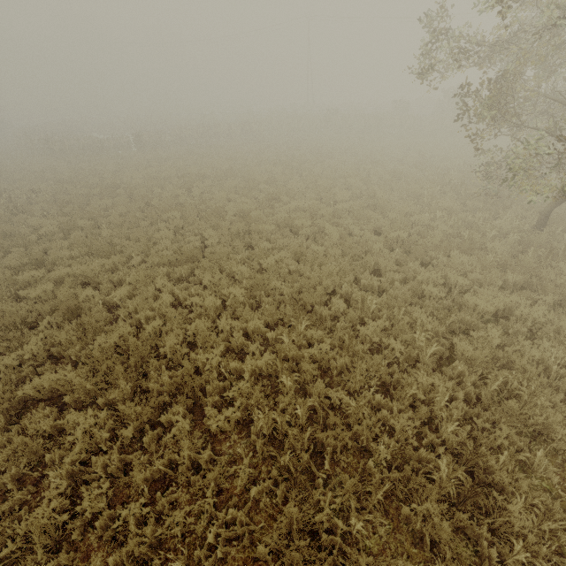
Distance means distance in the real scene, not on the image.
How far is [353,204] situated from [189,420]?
1014cm

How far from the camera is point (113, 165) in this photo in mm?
20172

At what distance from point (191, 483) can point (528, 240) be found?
1120 centimetres

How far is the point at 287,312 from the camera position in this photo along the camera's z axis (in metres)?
6.86

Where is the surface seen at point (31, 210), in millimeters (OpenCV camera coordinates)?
(-12051, -3452, 13555)

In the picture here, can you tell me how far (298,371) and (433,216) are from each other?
9.27 m

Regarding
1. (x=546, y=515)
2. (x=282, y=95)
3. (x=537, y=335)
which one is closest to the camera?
(x=546, y=515)

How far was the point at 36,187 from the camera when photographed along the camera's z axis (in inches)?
648

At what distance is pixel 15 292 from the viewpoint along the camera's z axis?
843 centimetres

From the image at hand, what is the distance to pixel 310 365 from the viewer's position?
571cm

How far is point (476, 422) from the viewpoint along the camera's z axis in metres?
4.50

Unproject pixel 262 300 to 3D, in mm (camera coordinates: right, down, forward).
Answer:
(-555, 461, 7562)

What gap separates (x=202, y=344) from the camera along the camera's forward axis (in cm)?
631

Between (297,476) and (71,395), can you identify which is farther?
(71,395)

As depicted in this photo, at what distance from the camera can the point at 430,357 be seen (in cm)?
583

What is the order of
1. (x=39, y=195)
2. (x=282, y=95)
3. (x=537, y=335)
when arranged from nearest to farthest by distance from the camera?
(x=537, y=335), (x=39, y=195), (x=282, y=95)

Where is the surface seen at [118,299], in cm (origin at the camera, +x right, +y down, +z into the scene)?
(-466, 46, 800)

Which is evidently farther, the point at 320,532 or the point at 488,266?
the point at 488,266

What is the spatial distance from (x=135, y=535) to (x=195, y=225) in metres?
9.27

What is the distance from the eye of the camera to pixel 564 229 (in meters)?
10.1
